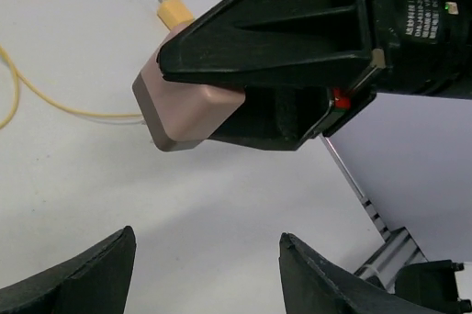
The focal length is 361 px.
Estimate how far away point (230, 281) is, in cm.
40.6
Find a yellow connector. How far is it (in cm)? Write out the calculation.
Location: (172, 13)
Edges: (164, 22), (184, 5)
Size in pixels = √((184 - 164)² + (22 - 5)²) = 26 px
True size ≈ 4.1 cm
Depth = focal length · true size / size in pixels = 361 · 4.1 / 26 = 56.9 cm
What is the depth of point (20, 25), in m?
0.400
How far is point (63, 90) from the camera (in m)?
0.394
